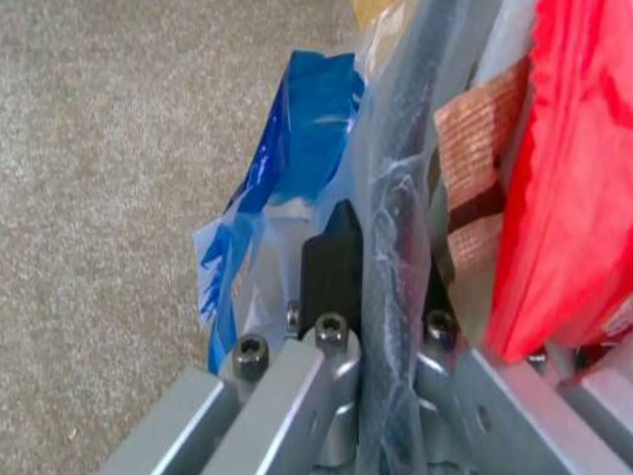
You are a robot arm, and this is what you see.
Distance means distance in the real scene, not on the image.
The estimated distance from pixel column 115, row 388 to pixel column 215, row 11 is 32.8cm.
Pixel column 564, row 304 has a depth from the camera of 8.3cm.
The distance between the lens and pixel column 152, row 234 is 36.9cm.
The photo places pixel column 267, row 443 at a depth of 7.0cm.
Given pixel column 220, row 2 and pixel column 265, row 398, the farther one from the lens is pixel column 220, row 2.
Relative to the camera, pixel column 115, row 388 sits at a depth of 32.2cm.
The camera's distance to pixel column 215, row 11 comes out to 47.2cm.
